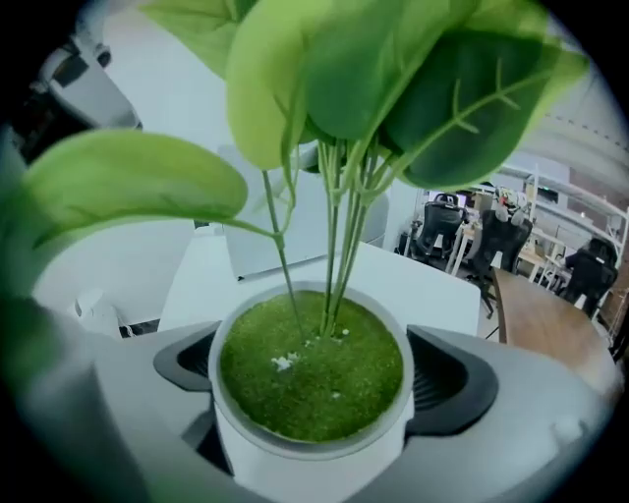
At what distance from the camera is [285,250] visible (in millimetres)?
307

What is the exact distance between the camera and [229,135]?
69.7 centimetres

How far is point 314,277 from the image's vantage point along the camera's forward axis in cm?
30.9

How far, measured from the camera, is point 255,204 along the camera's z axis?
241mm

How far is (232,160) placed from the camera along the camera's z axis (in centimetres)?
19.6

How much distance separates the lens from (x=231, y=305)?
21.8 centimetres

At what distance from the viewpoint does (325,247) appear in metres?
0.369

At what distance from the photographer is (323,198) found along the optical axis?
1.043 ft
